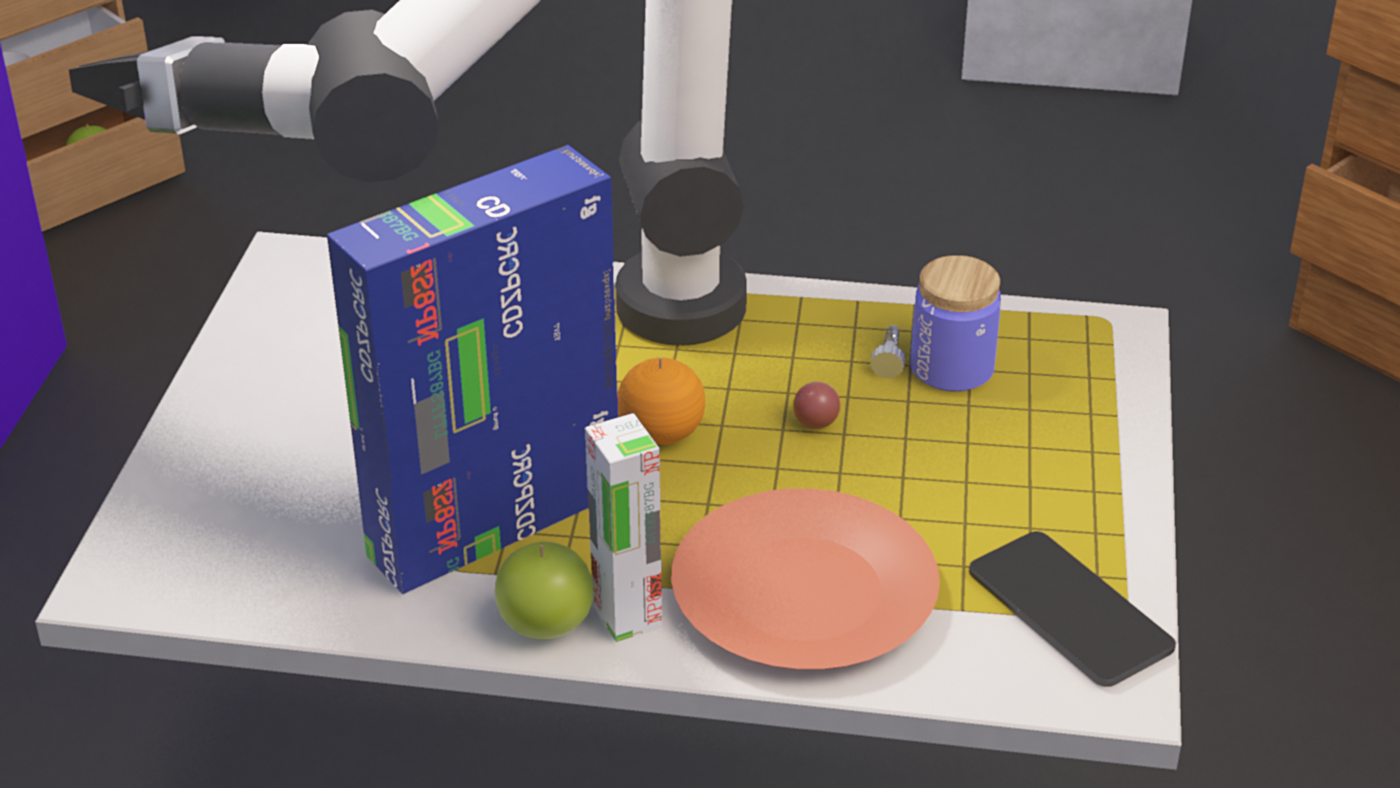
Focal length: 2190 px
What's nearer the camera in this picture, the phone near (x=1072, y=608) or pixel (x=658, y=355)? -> Looks like the phone near (x=1072, y=608).
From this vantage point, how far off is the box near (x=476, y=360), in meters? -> Roughly 1.60 meters from the viewpoint.
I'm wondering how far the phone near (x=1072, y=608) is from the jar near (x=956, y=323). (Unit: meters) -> Straight line: 0.29 meters.
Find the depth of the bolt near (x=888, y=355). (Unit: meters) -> 1.88 meters.
